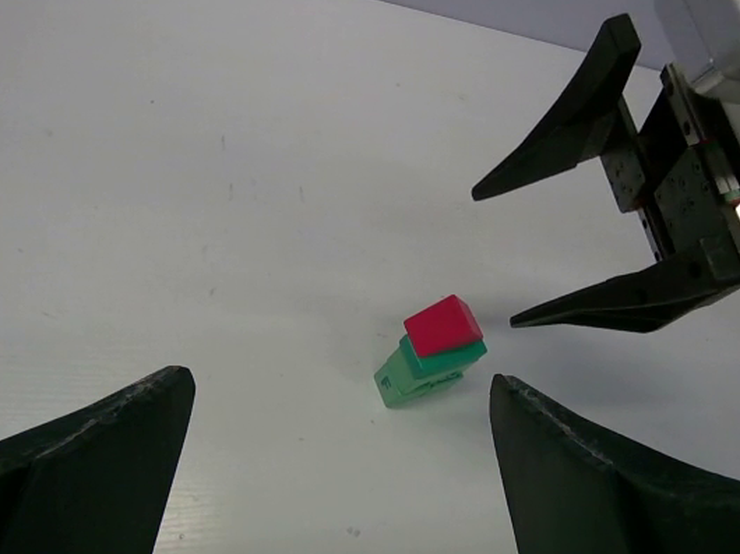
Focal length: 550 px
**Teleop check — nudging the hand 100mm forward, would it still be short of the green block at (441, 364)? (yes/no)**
yes

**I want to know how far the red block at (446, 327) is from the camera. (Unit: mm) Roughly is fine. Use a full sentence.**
Relative to the camera, the red block at (446, 327) sits at a depth of 374mm.

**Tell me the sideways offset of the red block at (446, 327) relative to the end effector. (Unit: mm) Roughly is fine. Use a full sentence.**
Relative to the jaws, the side-to-side position of the red block at (446, 327) is 63mm to the right.

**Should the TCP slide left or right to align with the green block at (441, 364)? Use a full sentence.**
In this image, the green block at (441, 364) sits on the gripper's right.

